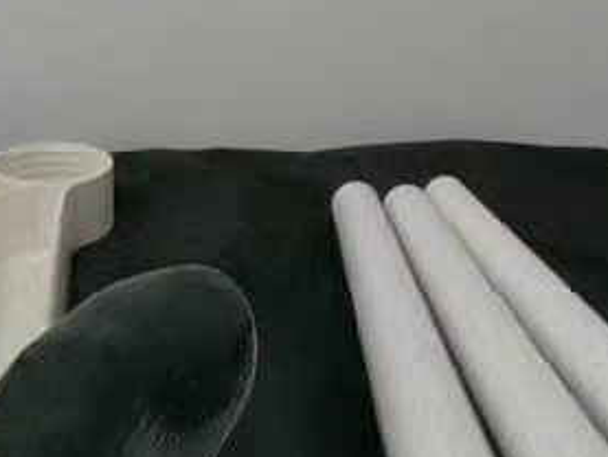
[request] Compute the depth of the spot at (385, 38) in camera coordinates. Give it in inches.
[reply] ~20.1 inches
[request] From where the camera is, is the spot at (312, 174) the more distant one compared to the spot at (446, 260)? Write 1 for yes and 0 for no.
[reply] 1
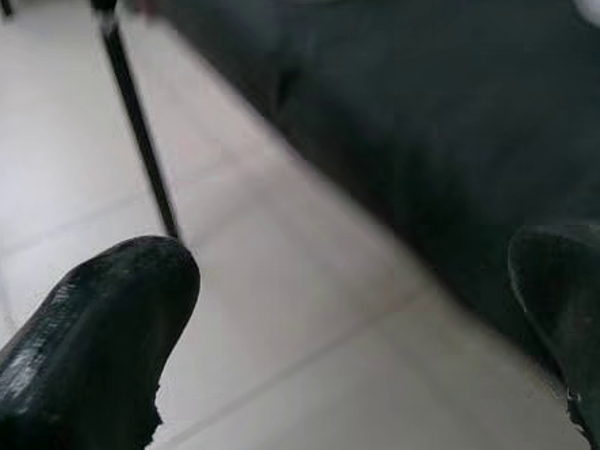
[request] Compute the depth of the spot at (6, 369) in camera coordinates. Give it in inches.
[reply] ~2.5 inches
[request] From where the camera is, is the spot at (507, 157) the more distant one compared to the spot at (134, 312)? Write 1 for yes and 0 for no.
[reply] 1
